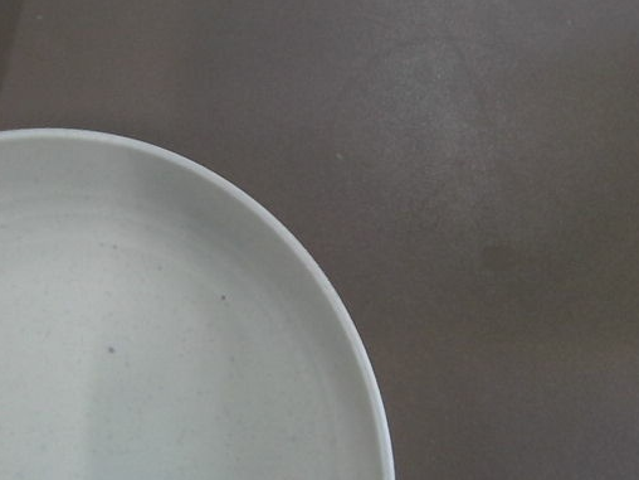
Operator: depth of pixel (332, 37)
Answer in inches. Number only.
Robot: 8.3
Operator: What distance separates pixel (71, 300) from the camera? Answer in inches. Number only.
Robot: 7.5
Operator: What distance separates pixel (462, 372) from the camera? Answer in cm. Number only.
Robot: 17.8
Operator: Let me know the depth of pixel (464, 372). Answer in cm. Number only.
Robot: 17.8
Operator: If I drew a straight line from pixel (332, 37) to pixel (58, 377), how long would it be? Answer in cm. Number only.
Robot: 14.7
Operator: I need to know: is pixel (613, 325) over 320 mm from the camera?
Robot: No
